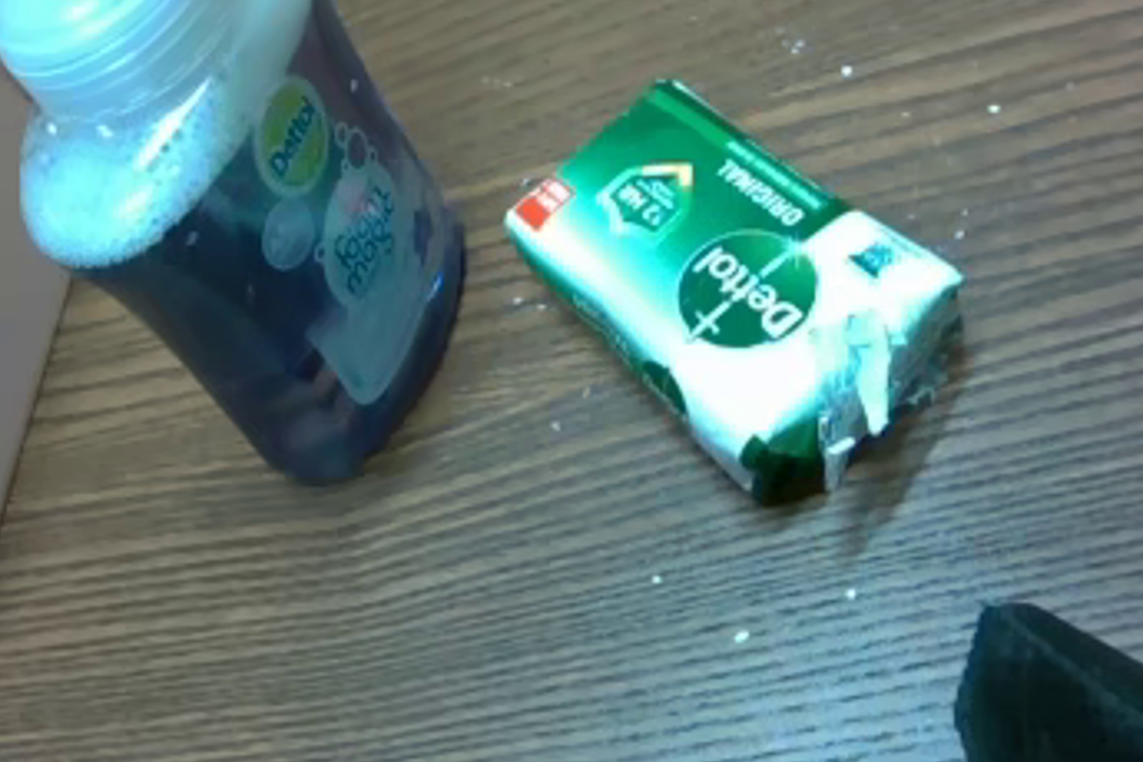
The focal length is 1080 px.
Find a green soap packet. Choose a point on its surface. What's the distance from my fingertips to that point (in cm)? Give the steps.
Where the fingertips would meet: pixel (432, 669), depth ≈ 9.5 cm
Green soap packet: pixel (763, 299), depth ≈ 20.9 cm
Ahead = object depth − fingertip depth = 20.9 − 9.5 = 11.4 cm
Right of the fingertips ≈ 6.4 cm
Down from the fingertips ≈ -3.0 cm
Total distance = √(ahead² + right² + down²) = √(11.4² + 6.4² + (-3.0)²) = 13.4 cm
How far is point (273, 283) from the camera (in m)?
0.211
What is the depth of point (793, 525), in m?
0.210
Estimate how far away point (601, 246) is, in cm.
23.3
